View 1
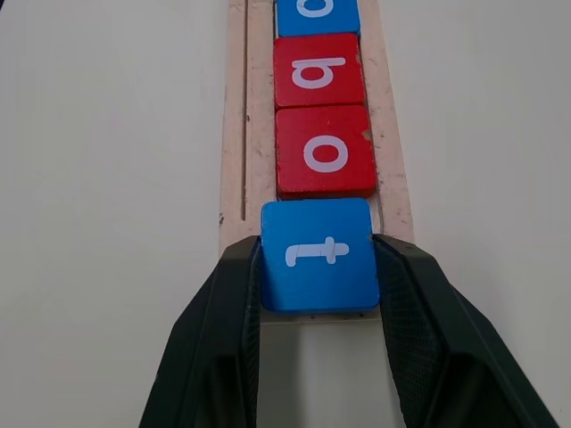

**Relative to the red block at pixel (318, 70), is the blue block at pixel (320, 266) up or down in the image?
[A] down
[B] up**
[A]

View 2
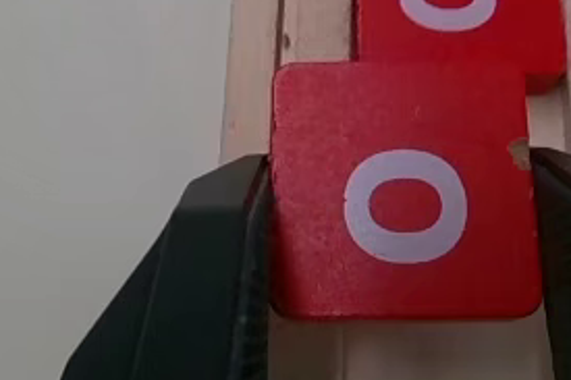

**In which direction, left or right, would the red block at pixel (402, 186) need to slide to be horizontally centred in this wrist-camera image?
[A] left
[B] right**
[A]

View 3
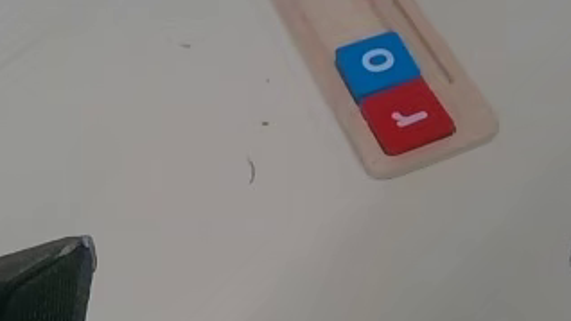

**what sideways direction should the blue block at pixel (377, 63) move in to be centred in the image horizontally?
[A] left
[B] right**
[A]

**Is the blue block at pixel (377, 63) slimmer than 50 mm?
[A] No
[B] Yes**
[B]

